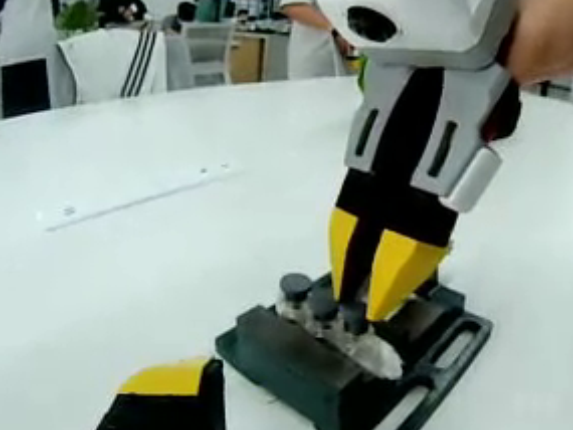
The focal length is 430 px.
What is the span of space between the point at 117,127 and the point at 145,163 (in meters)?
0.24

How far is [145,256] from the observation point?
38.2 centimetres

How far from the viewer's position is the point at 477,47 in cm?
15.0

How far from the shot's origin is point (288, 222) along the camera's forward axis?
45.4 cm

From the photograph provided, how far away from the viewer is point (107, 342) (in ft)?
0.91

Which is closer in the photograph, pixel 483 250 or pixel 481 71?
pixel 481 71

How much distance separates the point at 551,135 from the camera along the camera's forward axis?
91.4 centimetres

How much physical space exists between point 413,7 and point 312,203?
0.36m

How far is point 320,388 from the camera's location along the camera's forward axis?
0.20 metres

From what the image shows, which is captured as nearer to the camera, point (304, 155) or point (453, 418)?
point (453, 418)

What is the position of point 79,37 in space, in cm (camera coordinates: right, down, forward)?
(-58.3, -42.8, 96.0)

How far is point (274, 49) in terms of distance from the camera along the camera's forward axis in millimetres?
4629

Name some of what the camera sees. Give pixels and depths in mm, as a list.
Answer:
- vise (391, 408): 227 mm

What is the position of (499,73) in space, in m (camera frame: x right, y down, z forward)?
(0.089, -0.061, 0.157)

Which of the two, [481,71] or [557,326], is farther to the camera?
[557,326]

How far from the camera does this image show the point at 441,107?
0.588 ft

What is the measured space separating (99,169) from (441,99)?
20.60 inches

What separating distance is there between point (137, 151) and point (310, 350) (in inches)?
20.79
